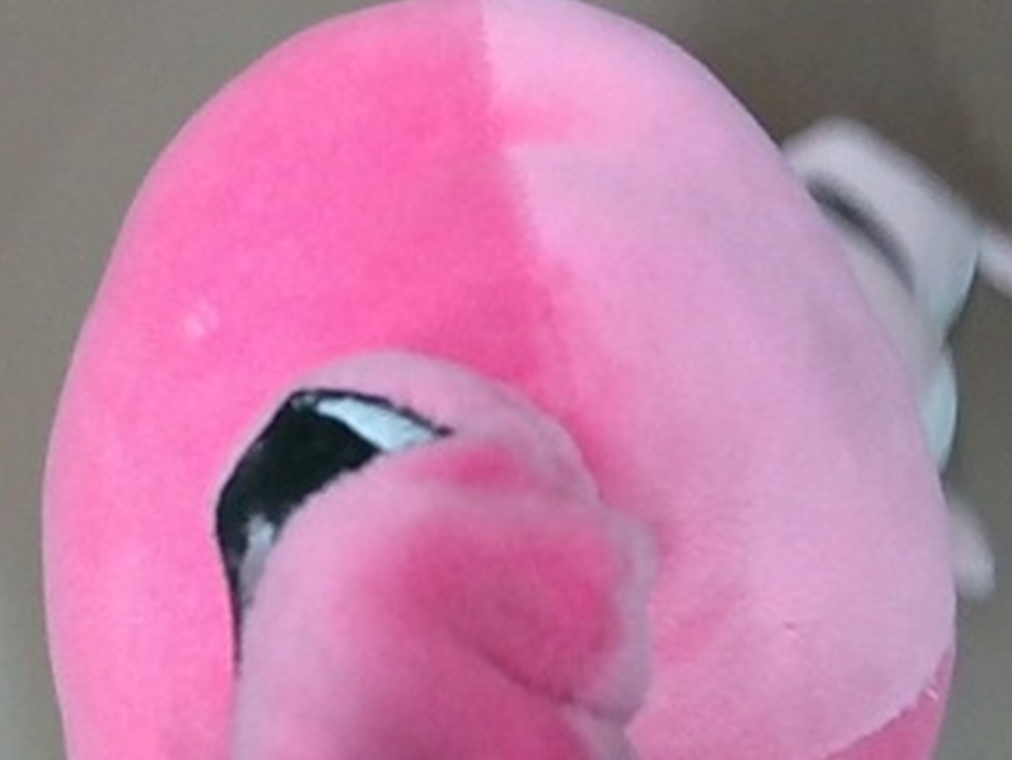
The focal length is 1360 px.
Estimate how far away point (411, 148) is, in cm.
19.4
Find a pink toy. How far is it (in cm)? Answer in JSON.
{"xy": [488, 387], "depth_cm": 16.3}
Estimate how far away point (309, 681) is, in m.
0.122
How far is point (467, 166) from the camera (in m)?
0.192
